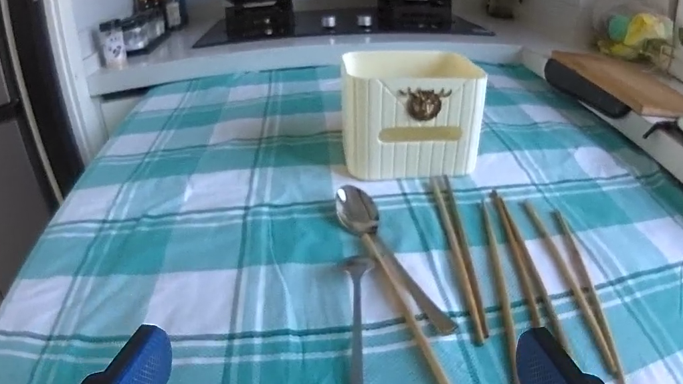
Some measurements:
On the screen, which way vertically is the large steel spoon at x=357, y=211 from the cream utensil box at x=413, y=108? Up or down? down
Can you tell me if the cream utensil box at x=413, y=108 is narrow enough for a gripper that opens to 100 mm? No.
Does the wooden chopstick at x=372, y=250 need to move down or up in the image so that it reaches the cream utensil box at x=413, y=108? up
